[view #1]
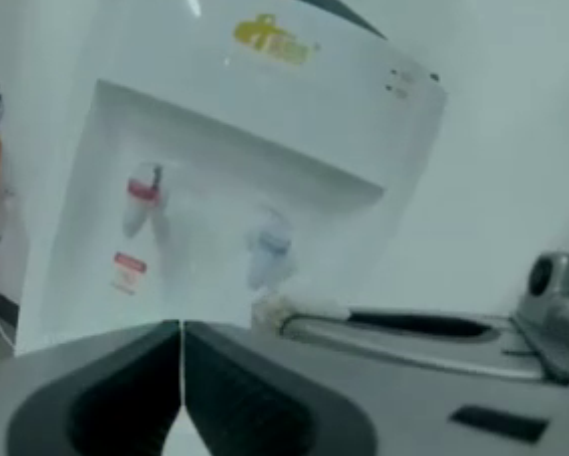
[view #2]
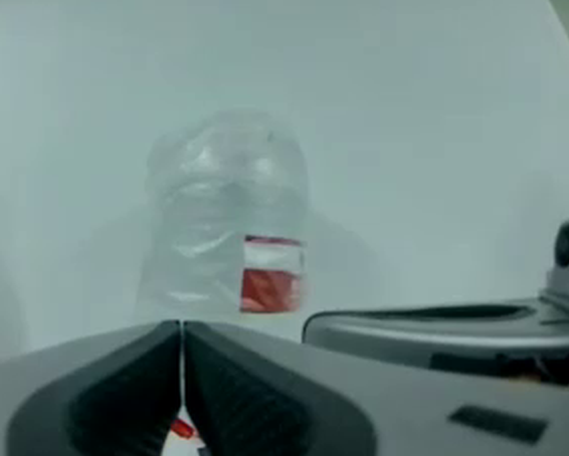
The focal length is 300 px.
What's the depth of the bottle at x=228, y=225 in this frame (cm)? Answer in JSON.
{"estimate_cm": 38.7}
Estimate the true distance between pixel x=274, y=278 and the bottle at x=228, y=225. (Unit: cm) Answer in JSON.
{"estimate_cm": 9.1}
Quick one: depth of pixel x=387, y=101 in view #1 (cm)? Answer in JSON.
{"estimate_cm": 22.0}
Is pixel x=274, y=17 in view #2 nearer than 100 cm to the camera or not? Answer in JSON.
{"estimate": true}
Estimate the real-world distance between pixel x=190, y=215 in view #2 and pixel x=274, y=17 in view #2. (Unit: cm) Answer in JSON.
{"estimate_cm": 71.2}
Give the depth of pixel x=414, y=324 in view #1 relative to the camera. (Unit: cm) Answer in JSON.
{"estimate_cm": 16.6}
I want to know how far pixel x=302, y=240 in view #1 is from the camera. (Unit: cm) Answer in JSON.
{"estimate_cm": 28.4}
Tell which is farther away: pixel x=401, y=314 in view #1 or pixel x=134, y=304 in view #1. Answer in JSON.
{"estimate": "pixel x=134, y=304 in view #1"}
